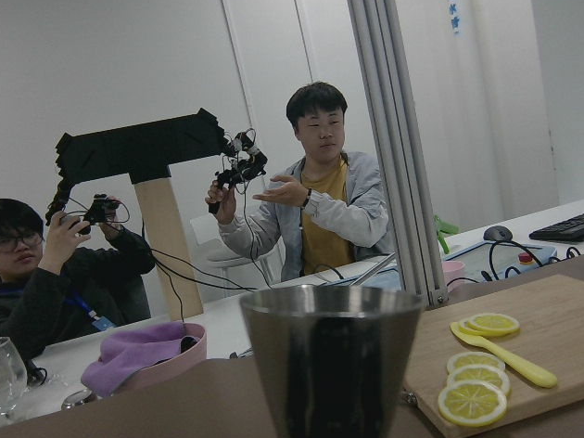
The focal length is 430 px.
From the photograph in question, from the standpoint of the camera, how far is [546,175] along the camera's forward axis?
2295 mm

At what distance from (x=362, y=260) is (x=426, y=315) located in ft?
2.621

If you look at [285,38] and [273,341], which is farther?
[285,38]

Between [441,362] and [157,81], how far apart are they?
2302 millimetres

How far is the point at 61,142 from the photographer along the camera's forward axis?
3.622 feet

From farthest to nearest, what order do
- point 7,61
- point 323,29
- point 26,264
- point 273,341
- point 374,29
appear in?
1. point 323,29
2. point 7,61
3. point 26,264
4. point 374,29
5. point 273,341

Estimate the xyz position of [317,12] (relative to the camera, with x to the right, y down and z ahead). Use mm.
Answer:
(152, -1231, 2574)

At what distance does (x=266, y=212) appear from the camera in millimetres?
1555

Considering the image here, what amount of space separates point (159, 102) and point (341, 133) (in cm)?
137.1

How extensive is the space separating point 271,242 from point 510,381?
114.6 cm

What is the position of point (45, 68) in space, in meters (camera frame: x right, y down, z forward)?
(-1.284, -0.786, 2.240)

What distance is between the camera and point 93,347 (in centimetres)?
111.2

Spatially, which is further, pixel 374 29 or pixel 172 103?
pixel 172 103

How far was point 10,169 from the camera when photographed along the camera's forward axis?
2.227 metres

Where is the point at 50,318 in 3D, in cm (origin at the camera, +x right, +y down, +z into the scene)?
(-61.9, 25.5, 109.9)

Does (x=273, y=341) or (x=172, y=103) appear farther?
(x=172, y=103)

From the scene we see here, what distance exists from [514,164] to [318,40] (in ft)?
4.420

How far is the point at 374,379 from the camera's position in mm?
194

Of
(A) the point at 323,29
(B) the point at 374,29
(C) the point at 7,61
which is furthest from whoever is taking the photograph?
(A) the point at 323,29

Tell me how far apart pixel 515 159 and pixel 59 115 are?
2501mm

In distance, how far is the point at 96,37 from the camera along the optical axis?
2293 millimetres

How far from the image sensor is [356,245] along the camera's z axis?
1.408m

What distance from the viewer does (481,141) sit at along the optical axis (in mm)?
2567
